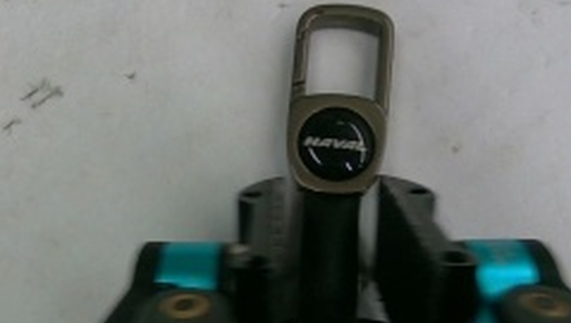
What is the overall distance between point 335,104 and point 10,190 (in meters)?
0.074

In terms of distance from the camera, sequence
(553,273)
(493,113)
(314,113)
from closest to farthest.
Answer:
1. (553,273)
2. (314,113)
3. (493,113)

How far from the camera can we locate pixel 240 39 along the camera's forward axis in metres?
0.120

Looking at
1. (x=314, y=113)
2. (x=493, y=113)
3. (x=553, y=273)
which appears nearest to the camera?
(x=553, y=273)

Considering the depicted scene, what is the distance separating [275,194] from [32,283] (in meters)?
0.059

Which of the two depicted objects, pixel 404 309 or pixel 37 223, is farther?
pixel 37 223

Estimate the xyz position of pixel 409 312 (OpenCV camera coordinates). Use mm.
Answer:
(19, 23, 76)

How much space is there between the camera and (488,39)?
0.391 feet

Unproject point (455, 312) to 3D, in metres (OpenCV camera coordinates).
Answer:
(0.023, 0.021, 0.070)

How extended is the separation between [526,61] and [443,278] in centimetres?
7.0

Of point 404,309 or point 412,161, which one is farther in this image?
point 412,161

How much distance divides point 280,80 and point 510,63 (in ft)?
0.167

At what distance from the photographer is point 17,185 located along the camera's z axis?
0.373ft

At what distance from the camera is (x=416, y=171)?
0.370 ft

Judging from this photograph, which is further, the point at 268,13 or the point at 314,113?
the point at 268,13

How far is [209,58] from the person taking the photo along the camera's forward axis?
11.9 cm

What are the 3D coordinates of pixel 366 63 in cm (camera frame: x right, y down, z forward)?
(1.8, -2.2, 11.8)

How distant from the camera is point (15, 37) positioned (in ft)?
0.399

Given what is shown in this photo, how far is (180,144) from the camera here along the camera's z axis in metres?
0.115

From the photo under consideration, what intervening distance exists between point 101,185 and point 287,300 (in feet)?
0.170

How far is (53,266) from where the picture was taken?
10.9 centimetres

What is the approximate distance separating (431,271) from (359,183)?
0.081ft

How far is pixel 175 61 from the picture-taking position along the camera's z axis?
4.70 inches
